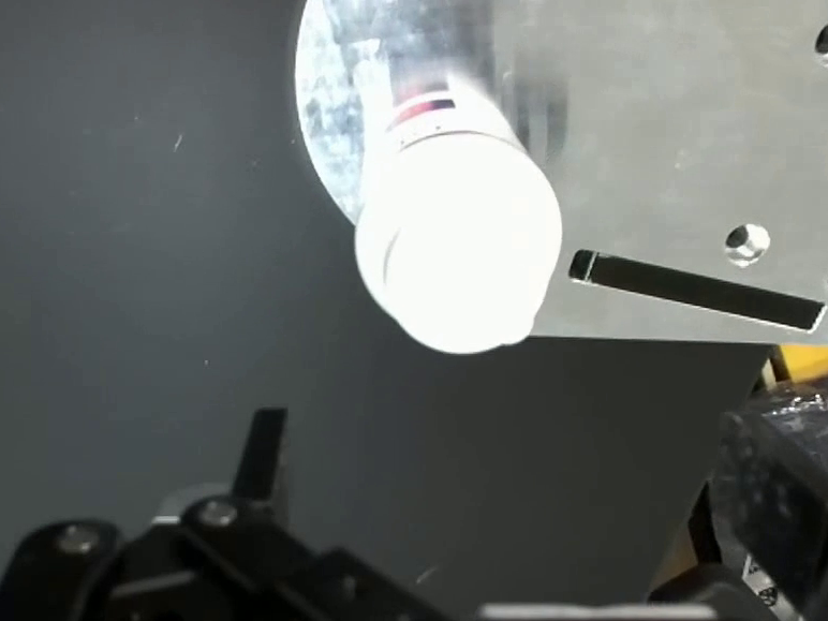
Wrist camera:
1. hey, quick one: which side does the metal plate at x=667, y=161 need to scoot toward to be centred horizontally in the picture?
left
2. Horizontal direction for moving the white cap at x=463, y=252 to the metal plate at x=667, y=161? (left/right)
right
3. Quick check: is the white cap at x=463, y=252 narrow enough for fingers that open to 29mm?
no
